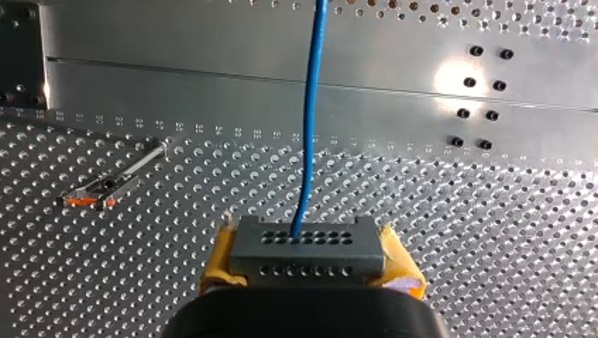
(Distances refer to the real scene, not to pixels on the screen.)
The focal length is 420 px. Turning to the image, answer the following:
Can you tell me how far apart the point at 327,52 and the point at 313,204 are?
0.159 metres

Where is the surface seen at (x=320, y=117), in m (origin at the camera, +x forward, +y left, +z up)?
(0.433, -0.020, 0.065)

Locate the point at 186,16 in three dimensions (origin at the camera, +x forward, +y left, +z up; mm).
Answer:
(403, 108, 156)

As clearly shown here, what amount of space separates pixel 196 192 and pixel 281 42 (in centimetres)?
17.9

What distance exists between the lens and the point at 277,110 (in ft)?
1.415

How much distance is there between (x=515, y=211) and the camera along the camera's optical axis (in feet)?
1.534

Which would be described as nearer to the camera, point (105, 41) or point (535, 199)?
point (105, 41)

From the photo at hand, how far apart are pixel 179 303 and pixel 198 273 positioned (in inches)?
1.77

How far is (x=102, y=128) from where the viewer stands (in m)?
0.435

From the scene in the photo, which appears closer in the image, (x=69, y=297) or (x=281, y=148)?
(x=281, y=148)

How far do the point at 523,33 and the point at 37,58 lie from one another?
1.537 feet

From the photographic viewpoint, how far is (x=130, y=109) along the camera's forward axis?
0.430 m

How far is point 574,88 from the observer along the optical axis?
0.427 m

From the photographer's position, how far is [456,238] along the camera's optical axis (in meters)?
0.477

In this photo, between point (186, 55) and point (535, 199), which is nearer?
point (186, 55)

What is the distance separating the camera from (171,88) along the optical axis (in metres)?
0.424

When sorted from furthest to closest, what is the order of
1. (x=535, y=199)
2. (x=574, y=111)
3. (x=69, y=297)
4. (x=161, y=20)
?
(x=69, y=297) > (x=535, y=199) > (x=574, y=111) > (x=161, y=20)

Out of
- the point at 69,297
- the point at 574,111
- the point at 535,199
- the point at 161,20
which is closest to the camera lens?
the point at 161,20

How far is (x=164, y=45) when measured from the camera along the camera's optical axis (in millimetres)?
411

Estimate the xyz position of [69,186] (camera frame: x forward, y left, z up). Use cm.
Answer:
(45.3, 24.5, -0.6)

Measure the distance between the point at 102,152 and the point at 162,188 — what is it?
2.76 inches

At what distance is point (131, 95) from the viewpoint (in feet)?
1.396

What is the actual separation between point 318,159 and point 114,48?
0.227 meters
